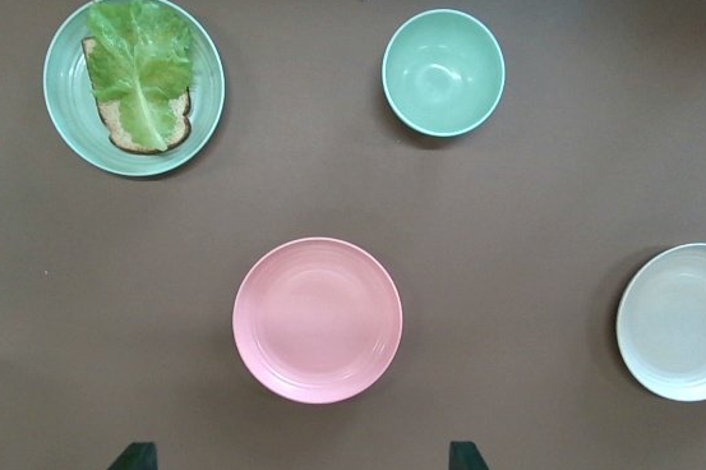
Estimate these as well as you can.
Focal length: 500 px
For the pink plate seen at (x=318, y=319), the width is 199 millimeters.
Relative to the camera, the beige plate seen at (x=683, y=322) sits at a depth of 608 millimeters.
From the viewpoint of this photo, the pink plate seen at (x=318, y=319) is 601 millimeters away.
